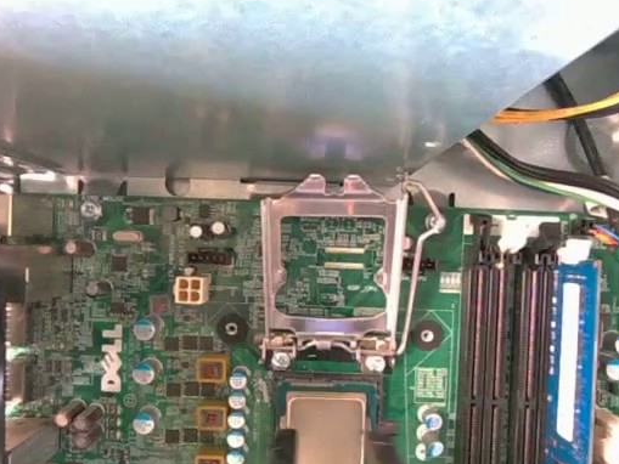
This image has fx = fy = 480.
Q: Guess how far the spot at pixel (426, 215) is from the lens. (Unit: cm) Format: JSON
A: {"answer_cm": 18.6}
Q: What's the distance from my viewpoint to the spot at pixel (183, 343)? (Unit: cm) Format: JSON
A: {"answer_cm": 18.2}
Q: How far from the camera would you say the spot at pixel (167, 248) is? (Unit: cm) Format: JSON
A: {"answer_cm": 18.4}
